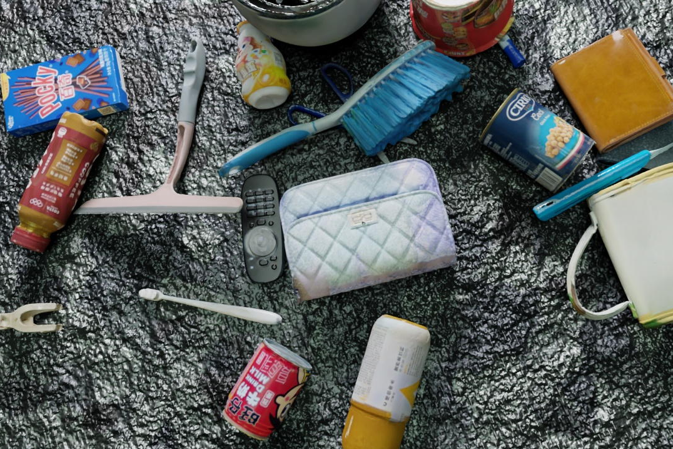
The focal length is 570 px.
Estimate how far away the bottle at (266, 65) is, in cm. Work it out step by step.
Edge pixels: (245, 20), (268, 109)
Actual size parallel to the image plane ≈ 11.6 cm
Apparent size = sqrt((268 - 245)^2 + (109 - 20)^2) = 92 px
Depth = focal length * actual size / apparent size = 570 * 11.6 / 92 = 71.9 cm
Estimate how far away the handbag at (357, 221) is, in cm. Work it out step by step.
Edge pixels: (284, 246), (445, 208)
Actual size parallel to the image plane ≈ 19.3 cm
Apparent size = sqrt((445 - 284)^2 + (246 - 208)^2) = 165 px
Depth = focal length * actual size / apparent size = 570 * 19.3 / 165 = 66.7 cm
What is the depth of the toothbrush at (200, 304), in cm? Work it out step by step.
Edge pixels: (138, 293), (281, 320)
Actual size parallel to the image plane ≈ 17.7 cm
Apparent size = sqrt((281 - 138)^2 + (320 - 293)^2) = 146 px
Depth = focal length * actual size / apparent size = 570 * 17.7 / 146 = 69.1 cm
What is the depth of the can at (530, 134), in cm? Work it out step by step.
Edge pixels: (495, 112), (575, 168)
Actual size parallel to the image plane ≈ 11.5 cm
Apparent size = sqrt((575 - 495)^2 + (168 - 112)^2) = 98 px
Depth = focal length * actual size / apparent size = 570 * 11.5 / 98 = 66.9 cm
